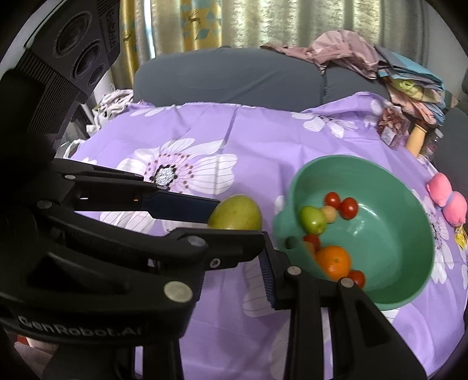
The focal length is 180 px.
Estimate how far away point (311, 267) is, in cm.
11.2
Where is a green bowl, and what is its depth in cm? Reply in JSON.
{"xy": [379, 244], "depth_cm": 18.5}
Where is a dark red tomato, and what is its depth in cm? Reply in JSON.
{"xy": [348, 209], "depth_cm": 21.4}
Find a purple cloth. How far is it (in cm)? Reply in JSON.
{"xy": [225, 150], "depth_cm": 30.7}
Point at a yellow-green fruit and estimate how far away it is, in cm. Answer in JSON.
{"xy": [237, 212], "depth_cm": 10.5}
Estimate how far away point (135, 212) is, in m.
0.24
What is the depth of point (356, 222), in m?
0.22
